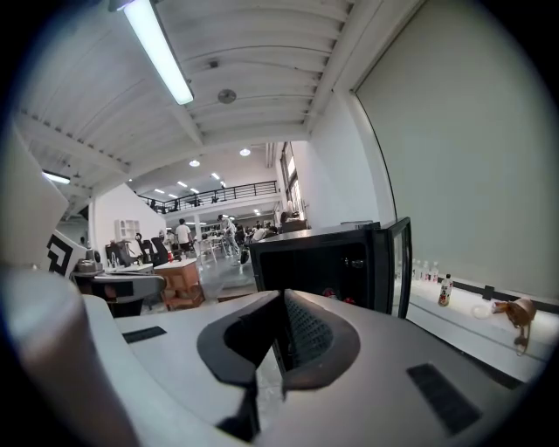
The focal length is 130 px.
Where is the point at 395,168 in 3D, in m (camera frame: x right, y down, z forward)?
(1.197, -0.594, 1.068)

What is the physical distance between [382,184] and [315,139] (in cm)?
164.2

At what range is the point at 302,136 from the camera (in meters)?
2.388

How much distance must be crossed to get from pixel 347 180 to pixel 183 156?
9.622 ft

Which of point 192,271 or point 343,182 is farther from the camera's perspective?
point 192,271

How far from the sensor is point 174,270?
5.801ft

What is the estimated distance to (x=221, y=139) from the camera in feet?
6.999

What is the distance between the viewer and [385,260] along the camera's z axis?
265mm

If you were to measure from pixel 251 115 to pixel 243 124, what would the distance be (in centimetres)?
26.0

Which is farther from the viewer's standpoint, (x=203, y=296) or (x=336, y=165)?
(x=203, y=296)

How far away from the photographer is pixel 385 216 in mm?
1175

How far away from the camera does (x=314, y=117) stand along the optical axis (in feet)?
6.319

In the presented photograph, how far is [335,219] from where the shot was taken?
2.131 m

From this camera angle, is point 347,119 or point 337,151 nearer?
point 347,119

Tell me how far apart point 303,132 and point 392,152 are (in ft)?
6.210

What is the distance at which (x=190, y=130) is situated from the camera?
1.647 metres

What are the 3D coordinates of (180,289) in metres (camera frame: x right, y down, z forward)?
(-1.683, 1.071, 1.781)

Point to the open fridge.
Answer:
[323, 261]
